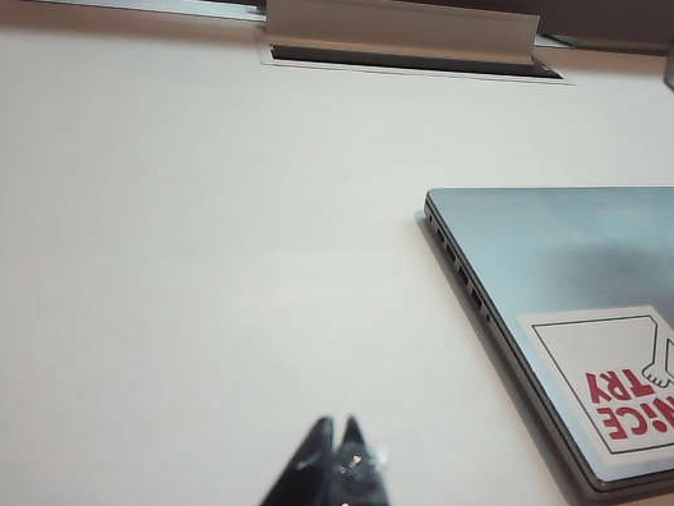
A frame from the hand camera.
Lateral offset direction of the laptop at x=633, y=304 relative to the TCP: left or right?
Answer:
It's right for the laptop at x=633, y=304.
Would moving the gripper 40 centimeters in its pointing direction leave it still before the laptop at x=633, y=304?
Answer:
No.
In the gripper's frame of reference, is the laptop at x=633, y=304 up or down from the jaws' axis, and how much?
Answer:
Go 13.7 centimeters down.
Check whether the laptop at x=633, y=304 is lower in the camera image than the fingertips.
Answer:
No.
